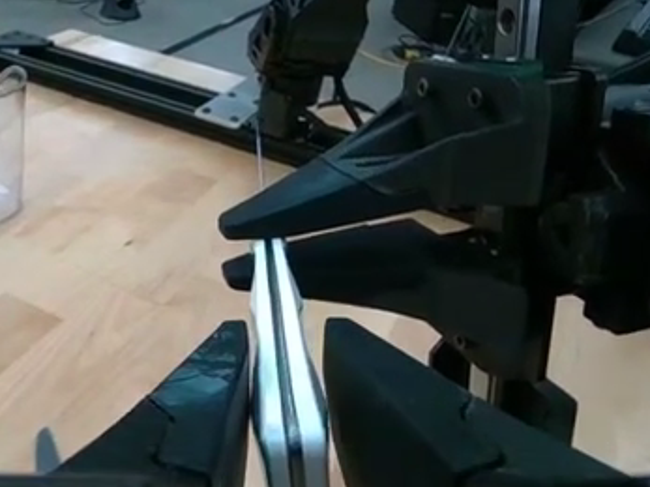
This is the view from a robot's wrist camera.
Estimate the distance between the camera and the pale utensil near (283,371).
3.7 inches
For this photo, is pixel (212,242) or pixel (255,122) closer to the camera?
Pixel (212,242)
How far would I have to move to get from the pale utensil near (283,371) to pixel (201,175) in a straight line?
18.8 inches
What's the camera's distance to pixel (480,111)?
6.3 inches
